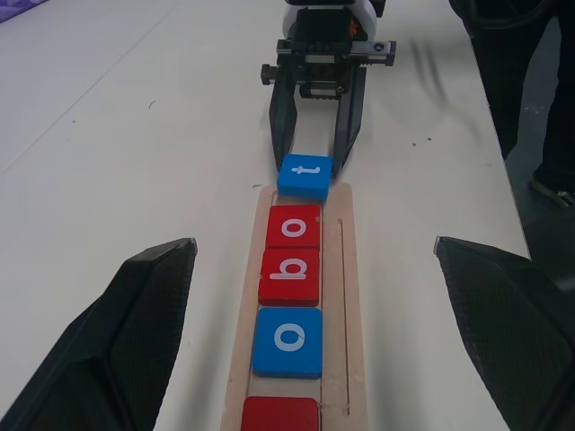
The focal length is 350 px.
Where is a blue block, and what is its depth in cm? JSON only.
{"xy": [288, 332], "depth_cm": 15.2}
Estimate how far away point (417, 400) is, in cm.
14.8
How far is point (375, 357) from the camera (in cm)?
16.0
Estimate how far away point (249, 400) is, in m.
0.137
